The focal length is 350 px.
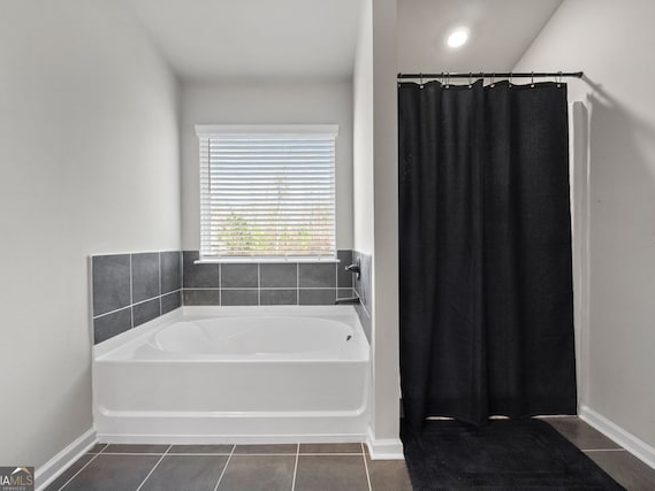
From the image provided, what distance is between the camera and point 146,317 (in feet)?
7.81

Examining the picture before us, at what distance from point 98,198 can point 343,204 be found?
1.78 meters

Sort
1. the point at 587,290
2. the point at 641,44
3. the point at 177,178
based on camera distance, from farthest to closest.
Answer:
the point at 177,178, the point at 587,290, the point at 641,44

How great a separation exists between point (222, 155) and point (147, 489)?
93.1 inches

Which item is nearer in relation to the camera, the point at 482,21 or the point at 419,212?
the point at 419,212

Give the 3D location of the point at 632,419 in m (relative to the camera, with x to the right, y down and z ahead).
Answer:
(1.49, 0.85, 1.71)

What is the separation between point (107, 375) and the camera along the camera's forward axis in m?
1.85

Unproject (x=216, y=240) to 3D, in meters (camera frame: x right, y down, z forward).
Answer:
(-0.95, -0.04, 3.02)

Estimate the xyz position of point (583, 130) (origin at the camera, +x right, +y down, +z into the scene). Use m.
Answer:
(1.45, -0.65, 1.99)

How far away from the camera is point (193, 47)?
2550 millimetres

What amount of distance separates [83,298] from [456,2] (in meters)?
2.73

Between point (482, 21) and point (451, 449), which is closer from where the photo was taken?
point (451, 449)

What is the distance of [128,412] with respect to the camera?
185cm

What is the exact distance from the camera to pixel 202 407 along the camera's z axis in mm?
1842

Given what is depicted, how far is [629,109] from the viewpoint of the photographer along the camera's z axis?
1727 mm

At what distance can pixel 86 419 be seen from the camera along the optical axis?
5.90 feet

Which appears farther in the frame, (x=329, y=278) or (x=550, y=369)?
(x=329, y=278)

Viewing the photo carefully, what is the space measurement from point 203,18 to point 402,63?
1371mm

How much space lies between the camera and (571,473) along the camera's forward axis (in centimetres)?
155

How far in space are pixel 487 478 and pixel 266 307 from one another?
6.41ft

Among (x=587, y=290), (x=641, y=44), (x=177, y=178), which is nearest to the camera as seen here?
(x=641, y=44)

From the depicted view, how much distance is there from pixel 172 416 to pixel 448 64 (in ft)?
9.44

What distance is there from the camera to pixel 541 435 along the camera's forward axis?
6.01 feet
